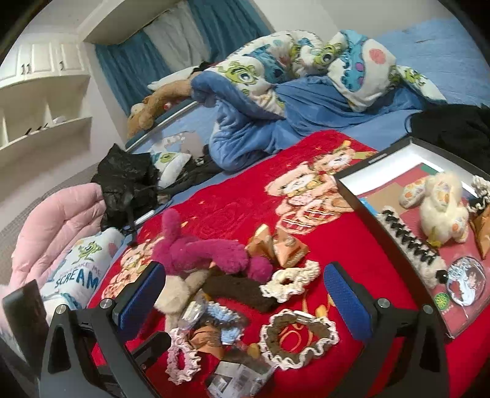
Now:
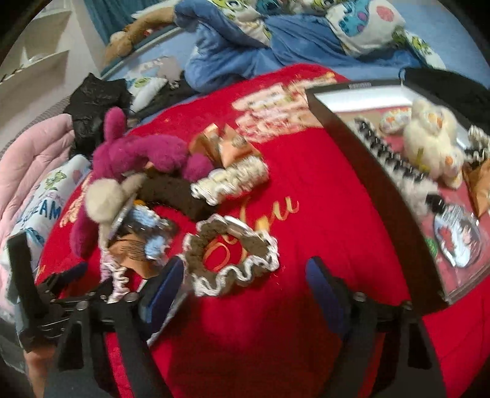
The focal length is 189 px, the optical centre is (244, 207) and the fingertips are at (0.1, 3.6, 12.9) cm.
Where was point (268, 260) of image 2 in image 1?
[331, 338]
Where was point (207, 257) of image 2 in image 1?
[282, 341]
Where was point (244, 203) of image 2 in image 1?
[304, 296]
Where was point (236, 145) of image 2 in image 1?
[288, 244]
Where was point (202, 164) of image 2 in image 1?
[263, 265]
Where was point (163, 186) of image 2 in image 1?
[233, 287]
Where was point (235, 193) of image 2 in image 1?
[300, 292]
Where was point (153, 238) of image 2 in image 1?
[230, 329]
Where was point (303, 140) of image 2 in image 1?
[340, 229]
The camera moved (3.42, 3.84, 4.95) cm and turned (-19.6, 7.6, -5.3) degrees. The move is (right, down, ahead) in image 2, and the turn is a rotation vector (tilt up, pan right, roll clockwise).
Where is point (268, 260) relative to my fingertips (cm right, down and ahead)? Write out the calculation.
Same point in image 1: (331, 338)
Lens distortion: too large to triangulate
Estimated depth ≈ 11.5 cm
Right of the camera ≈ 1.5 cm
Down from the camera ≈ 3.4 cm
From the fingertips = (right, down, depth) - fingertips = (1.5, 3.4, 11.5) - (0.1, 3.6, 12.9) = (1.4, -0.2, -1.4) cm
Between the fingers? yes
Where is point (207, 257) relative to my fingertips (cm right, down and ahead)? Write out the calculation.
Same point in image 1: (282, 341)
Lens distortion: too large to triangulate
Estimated depth ≈ 14.1 cm
Right of the camera ≈ -2.8 cm
Down from the camera ≈ 3.9 cm
From the fingertips = (right, down, depth) - fingertips = (-2.8, 3.9, 14.1) - (0.1, 3.6, 12.9) = (-2.9, 0.3, 1.2) cm
Between the fingers? maybe
